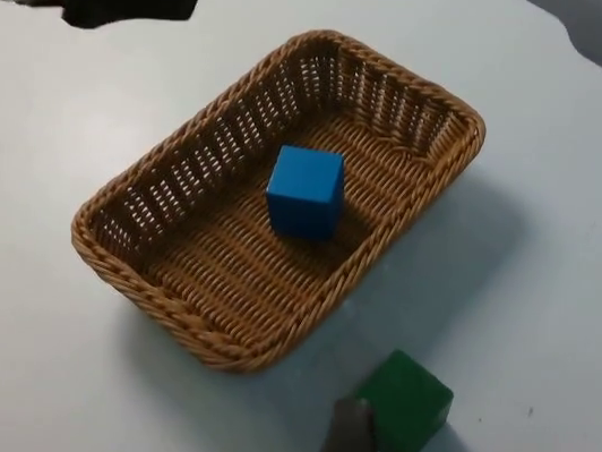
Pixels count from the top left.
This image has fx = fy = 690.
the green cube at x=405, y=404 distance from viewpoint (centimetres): 43.8
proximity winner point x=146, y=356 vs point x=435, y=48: point x=146, y=356
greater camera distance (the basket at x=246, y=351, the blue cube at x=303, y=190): blue cube
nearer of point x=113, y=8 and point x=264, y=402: point x=113, y=8
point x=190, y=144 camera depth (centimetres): 56.7
